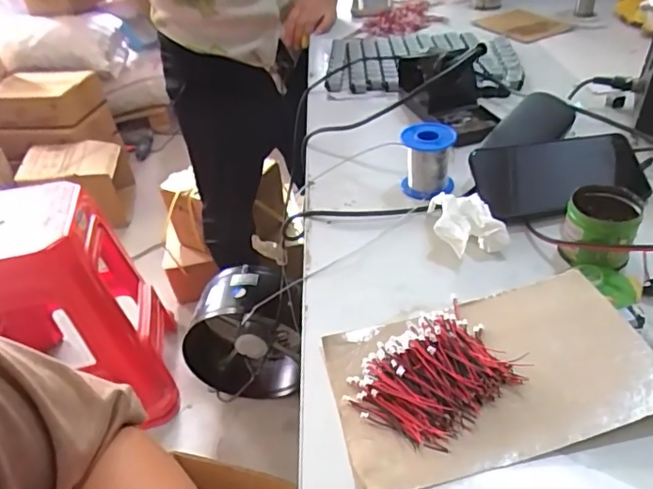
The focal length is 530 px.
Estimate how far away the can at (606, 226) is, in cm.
43.5
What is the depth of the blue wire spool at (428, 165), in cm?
52.7
